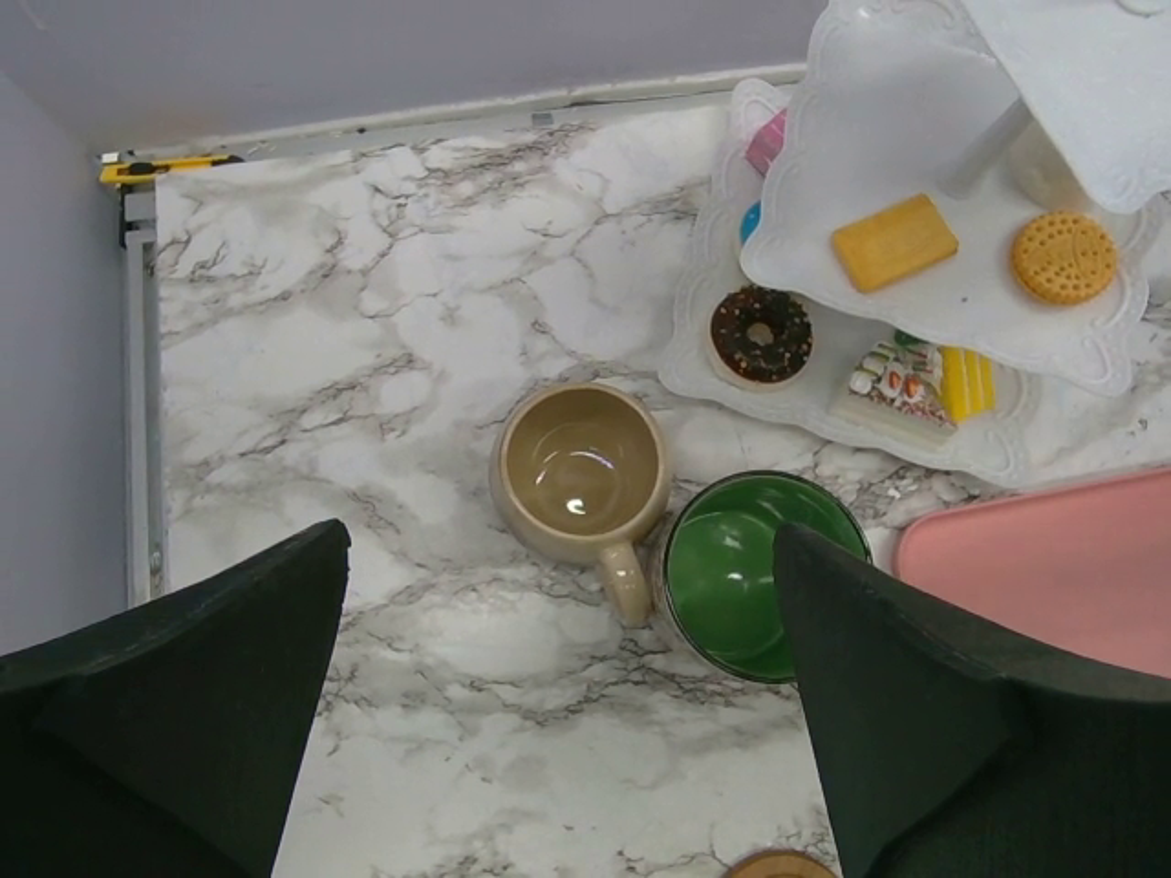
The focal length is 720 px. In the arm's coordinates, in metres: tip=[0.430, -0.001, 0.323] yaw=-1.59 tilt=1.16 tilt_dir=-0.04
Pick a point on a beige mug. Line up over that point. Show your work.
Beige mug: at (579, 480)
Going straight down, the gripper lands at: (556, 619)
Error right in the image: about 0.012 m
Error up in the image: about 0.082 m
Image right, in the arm's axes = (cos(yaw), sin(yaw)) = (cos(-1.59), sin(-1.59)) = (-0.019, -1.000)
Image up, in the arm's axes = (-sin(yaw), cos(yaw)) = (1.000, -0.019)
Move = error right * image right + error up * image up = 0.012 * (-0.019, -1.000) + 0.082 * (1.000, -0.019) = (0.082, -0.014) m
Target = tip + move = (0.430, -0.001) + (0.082, -0.014) = (0.512, -0.015) m
Distance to move = sqrt(0.082^2 + (-0.014)^2) = 0.083 m
Lined up already (within 0.02 m)? 0.083 >= 0.02, so no
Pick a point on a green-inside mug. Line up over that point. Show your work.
Green-inside mug: at (714, 558)
Going straight down, the gripper lands at: (556, 619)
Error right in the image: about 0.095 m
Error up in the image: about 0.035 m
Image right, in the arm's axes = (cos(yaw), sin(yaw)) = (cos(-1.59), sin(-1.59)) = (-0.019, -1.000)
Image up, in the arm's axes = (-sin(yaw), cos(yaw)) = (1.000, -0.019)
Move = error right * image right + error up * image up = 0.095 * (-0.019, -1.000) + 0.035 * (1.000, -0.019) = (0.033, -0.096) m
Target = tip + move = (0.430, -0.001) + (0.033, -0.096) = (0.463, -0.097) m
Distance to move = sqrt(0.033^2 + (-0.096)^2) = 0.102 m
Lined up already (within 0.02 m)? 0.102 >= 0.02, so no
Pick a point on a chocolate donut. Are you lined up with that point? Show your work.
Chocolate donut: at (762, 333)
Going straight down, the gripper lands at: (556, 619)
Error right in the image: about 0.130 m
Error up in the image: about 0.177 m
Image right, in the arm's axes = (cos(yaw), sin(yaw)) = (cos(-1.59), sin(-1.59)) = (-0.019, -1.000)
Image up, in the arm's axes = (-sin(yaw), cos(yaw)) = (1.000, -0.019)
Move = error right * image right + error up * image up = 0.130 * (-0.019, -1.000) + 0.177 * (1.000, -0.019) = (0.175, -0.133) m
Target = tip + move = (0.430, -0.001) + (0.175, -0.133) = (0.605, -0.134) m
Distance to move = sqrt(0.175^2 + (-0.133)^2) = 0.220 m
Lined up (within 0.02 m)? 0.220 >= 0.02, so no
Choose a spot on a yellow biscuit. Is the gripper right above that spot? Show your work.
Yellow biscuit: at (904, 238)
Going straight down, the gripper lands at: (556, 619)
Error right in the image: about 0.171 m
Error up in the image: about 0.175 m
Image right, in the arm's axes = (cos(yaw), sin(yaw)) = (cos(-1.59), sin(-1.59)) = (-0.019, -1.000)
Image up, in the arm's axes = (-sin(yaw), cos(yaw)) = (1.000, -0.019)
Move = error right * image right + error up * image up = 0.171 * (-0.019, -1.000) + 0.175 * (1.000, -0.019) = (0.172, -0.174) m
Target = tip + move = (0.430, -0.001) + (0.172, -0.174) = (0.602, -0.175) m
Distance to move = sqrt(0.172^2 + (-0.174)^2) = 0.245 m
Lined up (within 0.02 m)? 0.245 >= 0.02, so no
